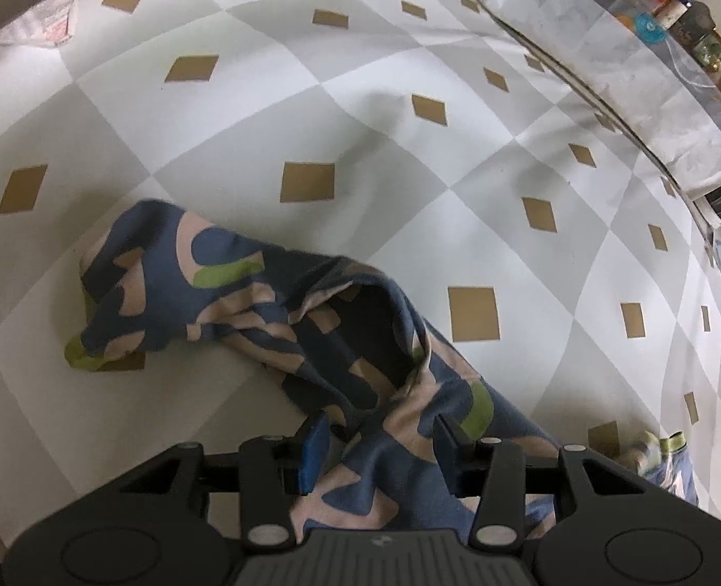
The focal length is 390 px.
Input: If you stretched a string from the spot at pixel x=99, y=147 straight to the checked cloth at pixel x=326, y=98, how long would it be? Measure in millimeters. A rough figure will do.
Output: About 216 mm.
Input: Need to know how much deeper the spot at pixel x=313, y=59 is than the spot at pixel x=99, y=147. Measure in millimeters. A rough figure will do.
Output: About 102 mm.
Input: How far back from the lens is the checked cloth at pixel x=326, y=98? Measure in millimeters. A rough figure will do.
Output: About 350 mm.
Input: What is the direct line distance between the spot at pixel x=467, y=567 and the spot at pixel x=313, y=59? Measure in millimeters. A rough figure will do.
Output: About 430 mm.
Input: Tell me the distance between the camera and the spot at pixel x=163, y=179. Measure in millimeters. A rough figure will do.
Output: About 267 mm.
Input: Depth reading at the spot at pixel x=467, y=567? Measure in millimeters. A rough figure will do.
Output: About 48 mm.
